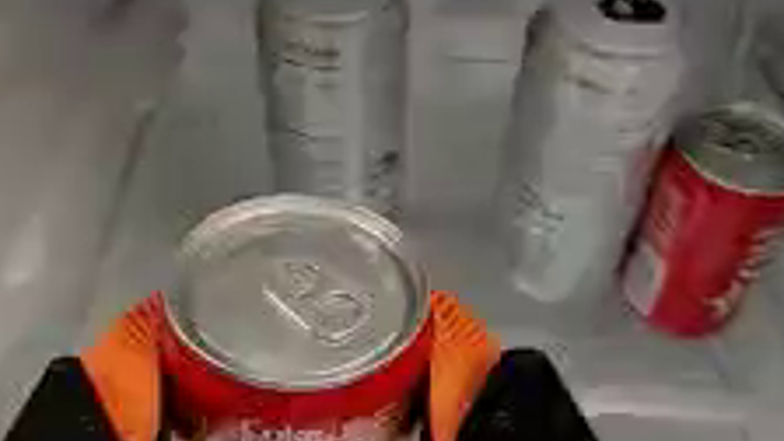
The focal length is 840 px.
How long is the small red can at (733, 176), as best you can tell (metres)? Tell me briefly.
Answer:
At its longest, the small red can at (733, 176) measures roughly 0.111 metres.
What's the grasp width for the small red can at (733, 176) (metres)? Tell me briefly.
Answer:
The physical width of the small red can at (733, 176) comes out to 0.057 metres.
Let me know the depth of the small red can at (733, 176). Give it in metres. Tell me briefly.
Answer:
The small red can at (733, 176) has a depth from the camera of 0.336 metres.
